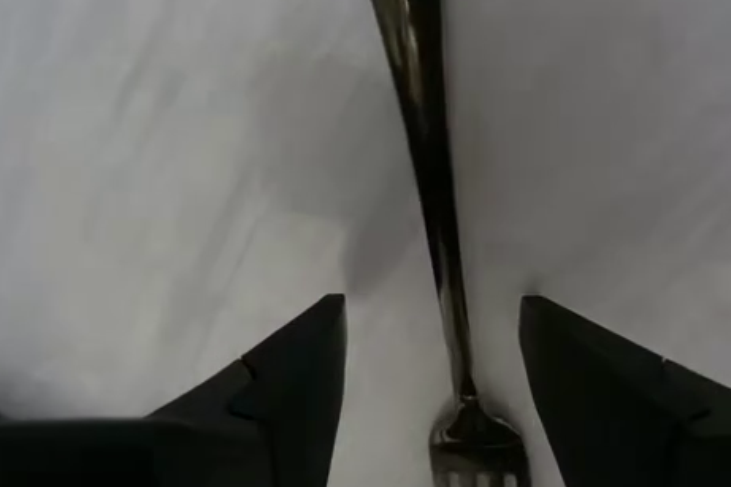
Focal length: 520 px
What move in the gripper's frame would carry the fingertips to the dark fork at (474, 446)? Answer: right by 0.014 meters, then down by 0.049 meters, then forward by 0.015 meters
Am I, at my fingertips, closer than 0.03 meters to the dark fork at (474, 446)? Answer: no
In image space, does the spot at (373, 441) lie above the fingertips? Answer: no
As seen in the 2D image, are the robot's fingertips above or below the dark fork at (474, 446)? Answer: above
